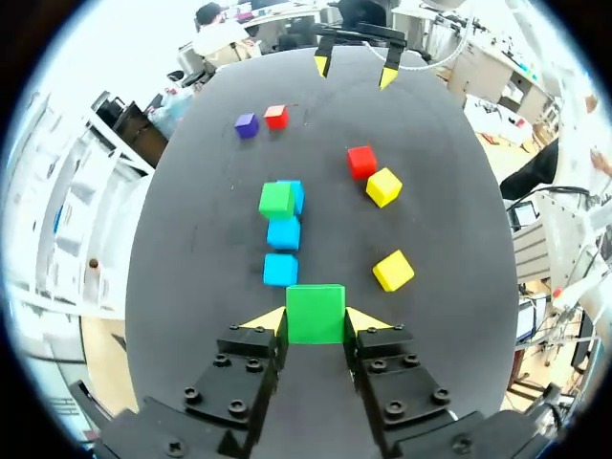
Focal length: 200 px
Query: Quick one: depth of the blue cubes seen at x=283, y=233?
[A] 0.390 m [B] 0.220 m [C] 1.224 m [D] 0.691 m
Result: [B]
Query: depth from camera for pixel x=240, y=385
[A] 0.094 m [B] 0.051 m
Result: [B]
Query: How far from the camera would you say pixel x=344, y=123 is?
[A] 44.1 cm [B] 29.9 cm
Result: [B]
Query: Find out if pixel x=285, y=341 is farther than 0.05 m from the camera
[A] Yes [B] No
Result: [A]
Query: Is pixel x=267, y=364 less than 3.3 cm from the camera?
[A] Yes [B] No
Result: [B]
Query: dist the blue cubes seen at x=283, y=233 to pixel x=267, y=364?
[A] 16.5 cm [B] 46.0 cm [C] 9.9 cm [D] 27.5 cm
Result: [A]
